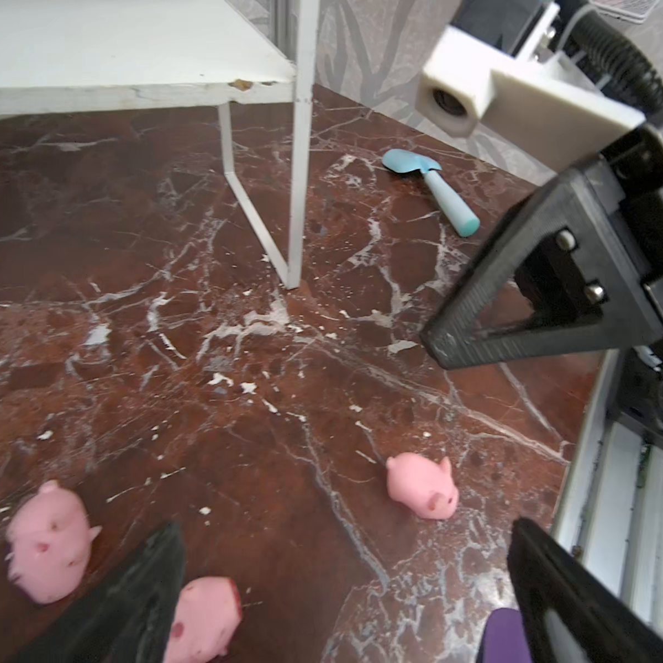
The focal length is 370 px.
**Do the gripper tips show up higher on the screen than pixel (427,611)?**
Yes.

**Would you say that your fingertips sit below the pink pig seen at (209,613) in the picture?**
No.

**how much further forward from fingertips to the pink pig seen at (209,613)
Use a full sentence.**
Along the gripper's pointing direction, the pink pig seen at (209,613) lies ahead of the fingertips by 1.5 in.

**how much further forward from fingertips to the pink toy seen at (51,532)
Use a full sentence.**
Along the gripper's pointing direction, the pink toy seen at (51,532) lies ahead of the fingertips by 2.3 in.

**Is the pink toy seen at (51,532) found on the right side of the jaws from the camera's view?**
no

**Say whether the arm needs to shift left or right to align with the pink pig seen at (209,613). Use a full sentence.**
In this image, the pink pig seen at (209,613) sits on the gripper's left.

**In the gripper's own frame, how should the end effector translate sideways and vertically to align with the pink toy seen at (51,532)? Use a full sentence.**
The in-plane displacement from the gripper axis to the pink toy seen at (51,532) amounts to 5.5 in to the left and 2.9 in down.

